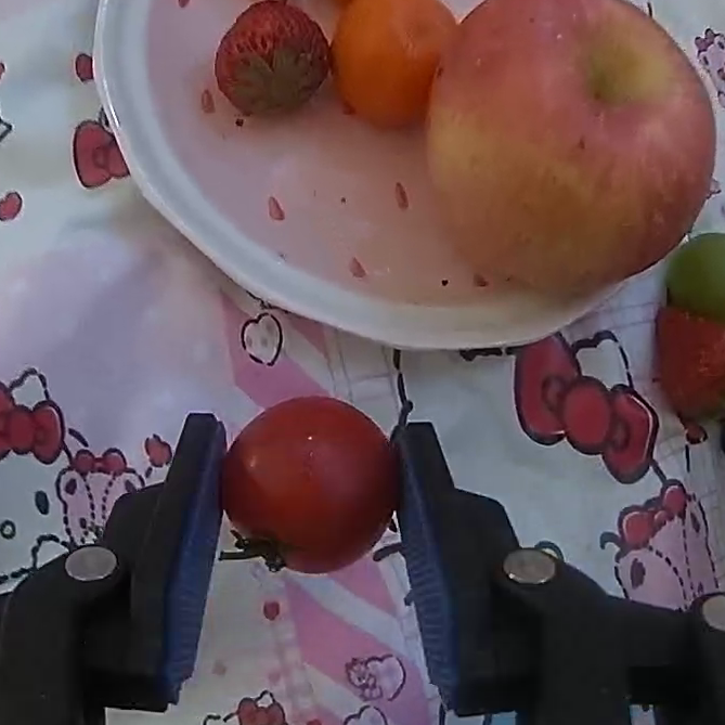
Which wording, closer to or farther from, turns 'the strawberry seen at x=275, y=61 is ___ the lens than the red tomato-like fruit seen at x=311, y=471' into a correct statement? -> farther from
If this picture were rotated 90 degrees counterclockwise, which of the red tomato-like fruit seen at x=311, y=471 or the strawberry seen at x=275, y=61 would be further left? -> the strawberry
